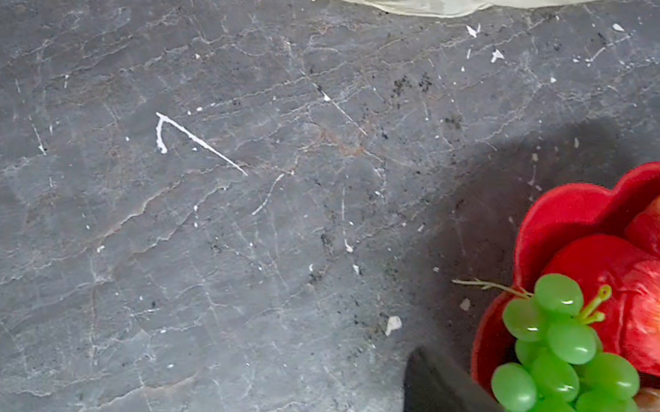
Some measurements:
- Point (10, 175) or point (287, 189), farther from camera? Answer in JSON.
- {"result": "point (287, 189)"}
- Less than 20 cm between the lens and point (174, 276)? Answer in JSON.
- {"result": false}
- What's the distance between point (322, 52) and point (174, 276) (cm)? Answer in JSON.
- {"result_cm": 17.4}
- Point (652, 192): less than 80 cm from camera? Answer in JSON.
- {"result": true}
- From where this photo was taken, how far away is point (627, 194) (cm)? Answer in JSON.
- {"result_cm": 37.4}
- distance camera point (312, 49)
Report lengths in cm. Answer in JSON.
- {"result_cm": 35.2}
